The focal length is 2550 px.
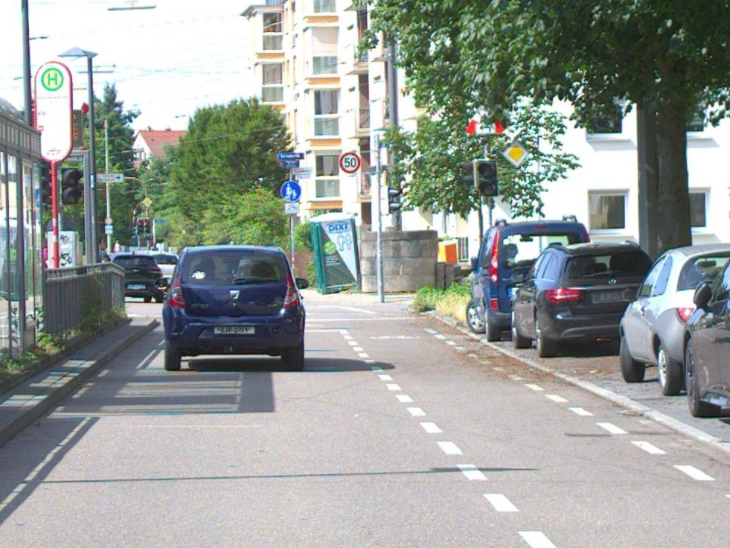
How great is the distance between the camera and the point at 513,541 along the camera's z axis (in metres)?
13.3

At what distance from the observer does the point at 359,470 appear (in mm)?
17367

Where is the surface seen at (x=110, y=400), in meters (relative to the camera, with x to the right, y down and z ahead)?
(-2.48, 1.22, 24.75)

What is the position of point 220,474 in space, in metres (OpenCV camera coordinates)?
(-0.97, 1.34, 17.12)

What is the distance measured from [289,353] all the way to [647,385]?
522 cm

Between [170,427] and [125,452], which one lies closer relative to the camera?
[125,452]

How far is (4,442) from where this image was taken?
18312 millimetres

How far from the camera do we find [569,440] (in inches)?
786

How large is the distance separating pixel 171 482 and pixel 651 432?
5.61m

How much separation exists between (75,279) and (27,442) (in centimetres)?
1207

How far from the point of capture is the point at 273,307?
29711 mm

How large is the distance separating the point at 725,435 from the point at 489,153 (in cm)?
3721

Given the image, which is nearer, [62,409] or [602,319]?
[62,409]

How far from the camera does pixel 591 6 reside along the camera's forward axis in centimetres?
3332

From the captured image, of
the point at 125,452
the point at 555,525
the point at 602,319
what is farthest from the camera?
the point at 602,319

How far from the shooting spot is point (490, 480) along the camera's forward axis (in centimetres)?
1660

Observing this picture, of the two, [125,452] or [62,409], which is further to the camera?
[62,409]

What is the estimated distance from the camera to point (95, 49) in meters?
43.1

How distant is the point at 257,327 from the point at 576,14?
658 cm

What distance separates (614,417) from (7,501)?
865 centimetres

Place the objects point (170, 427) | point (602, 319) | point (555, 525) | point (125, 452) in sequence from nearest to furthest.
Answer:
point (555, 525) < point (125, 452) < point (170, 427) < point (602, 319)

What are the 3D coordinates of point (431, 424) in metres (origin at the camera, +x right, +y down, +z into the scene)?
(0.57, 1.27, 21.67)

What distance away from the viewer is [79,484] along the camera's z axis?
53.6ft
